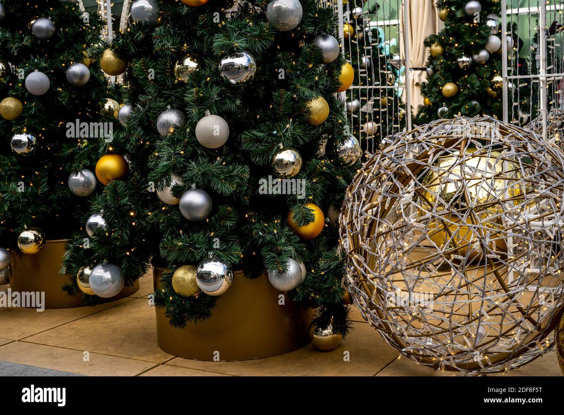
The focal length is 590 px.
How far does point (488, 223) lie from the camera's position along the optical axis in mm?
2654

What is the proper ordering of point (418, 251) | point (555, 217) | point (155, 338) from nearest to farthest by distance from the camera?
point (555, 217) → point (155, 338) → point (418, 251)

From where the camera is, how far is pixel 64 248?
4.20 meters

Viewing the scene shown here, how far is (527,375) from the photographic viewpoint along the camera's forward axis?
287 centimetres

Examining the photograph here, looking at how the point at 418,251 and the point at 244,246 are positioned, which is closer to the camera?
the point at 244,246

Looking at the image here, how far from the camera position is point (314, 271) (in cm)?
304

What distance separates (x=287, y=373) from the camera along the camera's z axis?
2.98m

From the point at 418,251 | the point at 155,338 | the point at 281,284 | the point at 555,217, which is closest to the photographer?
the point at 555,217

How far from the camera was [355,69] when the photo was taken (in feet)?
23.0

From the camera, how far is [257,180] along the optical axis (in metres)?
3.10

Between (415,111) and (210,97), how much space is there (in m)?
6.63

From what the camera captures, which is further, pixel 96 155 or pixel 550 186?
pixel 96 155

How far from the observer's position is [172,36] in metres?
3.03

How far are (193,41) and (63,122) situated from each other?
1700 mm

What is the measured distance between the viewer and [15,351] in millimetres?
3416

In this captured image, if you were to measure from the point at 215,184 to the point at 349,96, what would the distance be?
429 cm

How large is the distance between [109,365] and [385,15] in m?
8.69

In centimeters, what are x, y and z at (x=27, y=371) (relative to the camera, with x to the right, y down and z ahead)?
(-132, 85, 306)

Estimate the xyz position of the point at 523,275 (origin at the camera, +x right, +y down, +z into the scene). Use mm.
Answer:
(972, 273, 2375)

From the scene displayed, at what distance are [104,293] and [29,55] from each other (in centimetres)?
201

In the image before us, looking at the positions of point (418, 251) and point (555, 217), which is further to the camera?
point (418, 251)

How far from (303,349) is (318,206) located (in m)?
0.82

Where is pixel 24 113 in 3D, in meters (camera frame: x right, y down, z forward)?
(-1.81, -0.66, 4.15)
